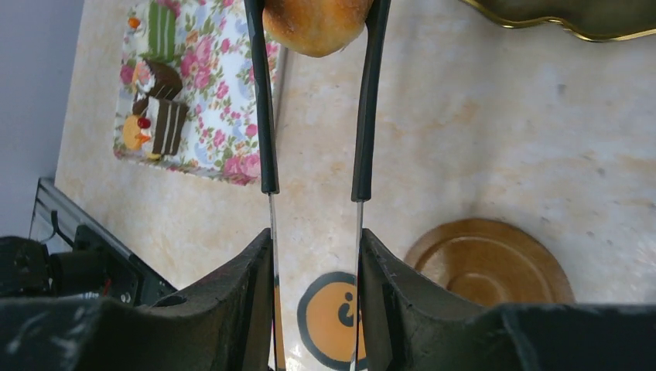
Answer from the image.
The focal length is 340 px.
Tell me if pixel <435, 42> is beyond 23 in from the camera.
No

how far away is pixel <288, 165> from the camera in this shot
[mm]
Approx. 323 mm

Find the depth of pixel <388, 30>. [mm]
Approx. 270 mm

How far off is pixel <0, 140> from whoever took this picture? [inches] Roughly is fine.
Approx. 23 in

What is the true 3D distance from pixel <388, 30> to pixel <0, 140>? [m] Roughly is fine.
Approx. 0.71 m

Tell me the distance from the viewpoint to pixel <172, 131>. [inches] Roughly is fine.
Approx. 16 in

